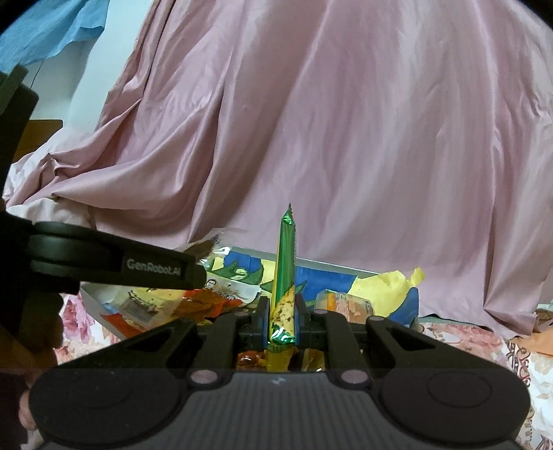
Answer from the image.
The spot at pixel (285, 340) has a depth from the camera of 10.8 cm.
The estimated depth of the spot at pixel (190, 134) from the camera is 42.4 cm.
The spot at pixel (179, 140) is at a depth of 41.2 cm.
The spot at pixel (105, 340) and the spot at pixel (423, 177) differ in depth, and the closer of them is the spot at pixel (105, 340).
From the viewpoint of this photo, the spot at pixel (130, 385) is 4.6 cm away.
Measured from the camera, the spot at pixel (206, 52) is 44.2 cm away.
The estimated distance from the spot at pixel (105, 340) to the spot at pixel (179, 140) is 35.1 cm.
